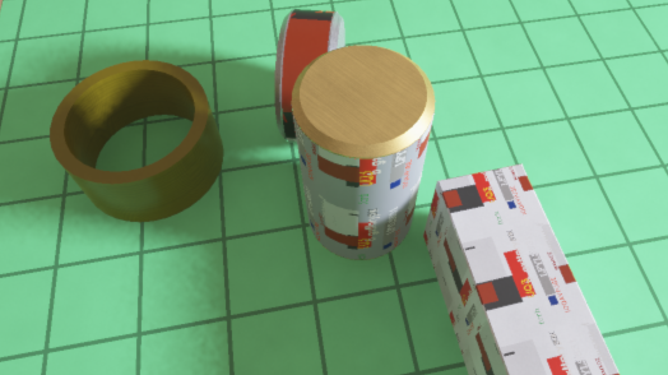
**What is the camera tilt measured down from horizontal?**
60°

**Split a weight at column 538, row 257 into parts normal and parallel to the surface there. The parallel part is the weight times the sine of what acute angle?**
0°

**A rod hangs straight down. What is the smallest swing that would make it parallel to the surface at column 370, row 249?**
0°

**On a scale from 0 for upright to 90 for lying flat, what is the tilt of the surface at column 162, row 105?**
0°

